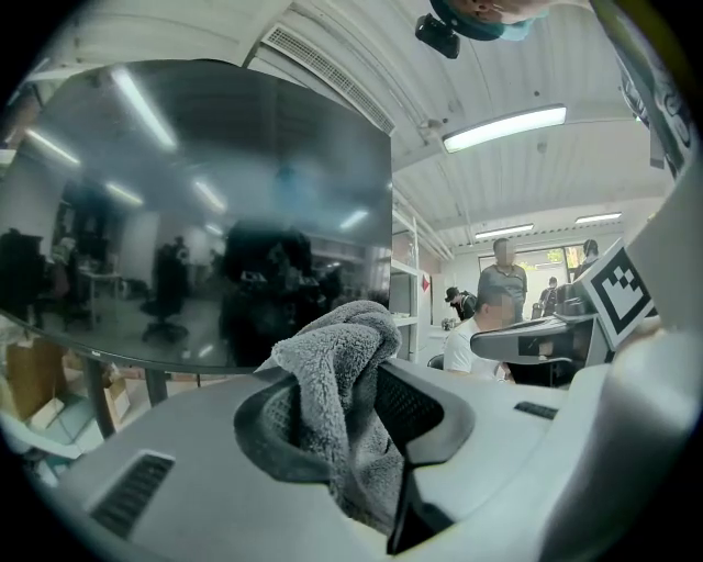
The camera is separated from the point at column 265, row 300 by 26.4 centimeters.
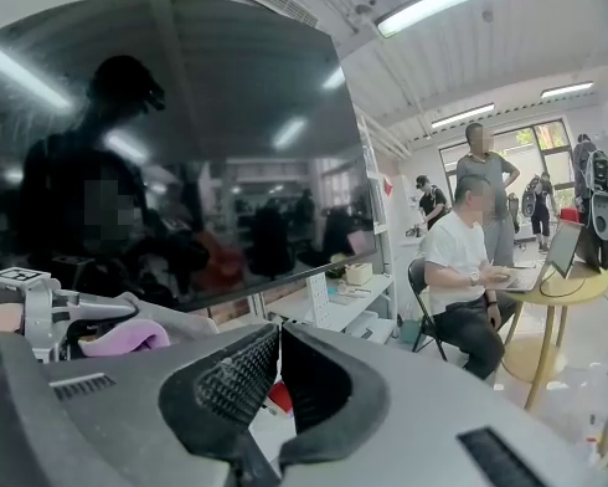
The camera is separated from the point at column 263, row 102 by 31.2 centimeters.
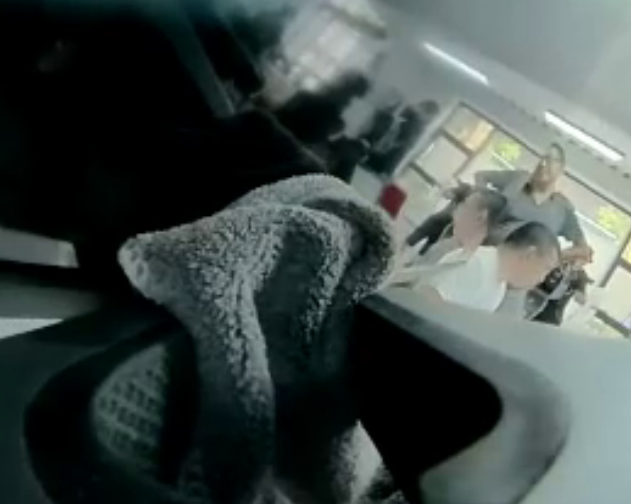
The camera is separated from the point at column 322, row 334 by 10.4 centimeters.
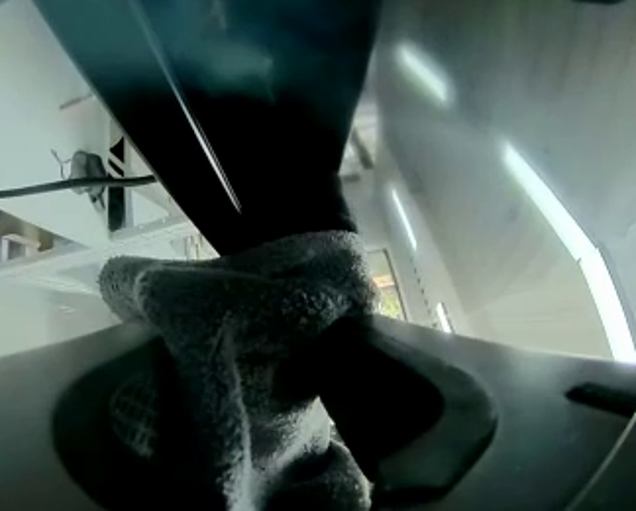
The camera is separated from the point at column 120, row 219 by 70.0 centimeters.
